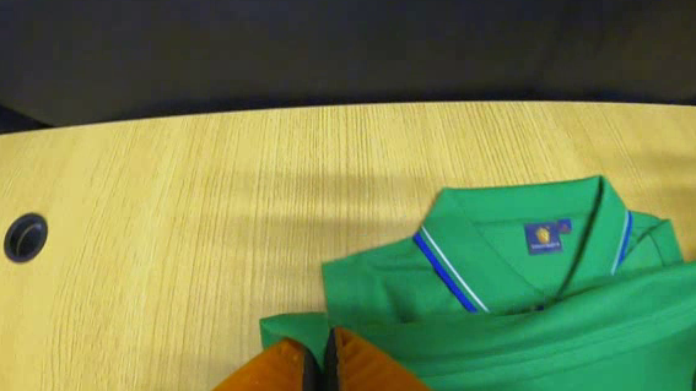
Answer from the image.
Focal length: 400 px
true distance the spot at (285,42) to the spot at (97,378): 11 inches
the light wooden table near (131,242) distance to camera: 10 inches
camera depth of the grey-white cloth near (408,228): No grey-white cloth in this image
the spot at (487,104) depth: 12 inches
